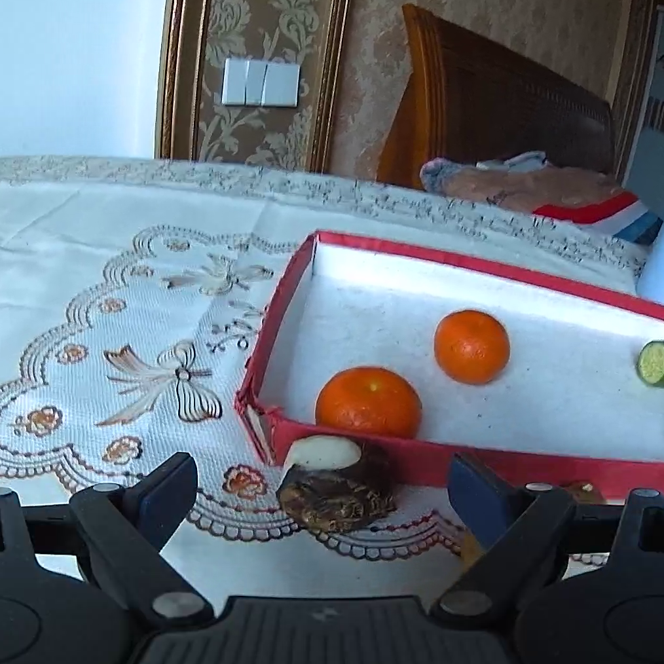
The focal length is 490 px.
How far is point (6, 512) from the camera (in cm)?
7.7
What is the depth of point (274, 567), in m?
0.16
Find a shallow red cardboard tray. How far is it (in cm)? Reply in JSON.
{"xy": [617, 322], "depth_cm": 34.6}
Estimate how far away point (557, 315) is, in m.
0.35
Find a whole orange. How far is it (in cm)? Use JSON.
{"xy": [366, 399], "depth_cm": 19.4}
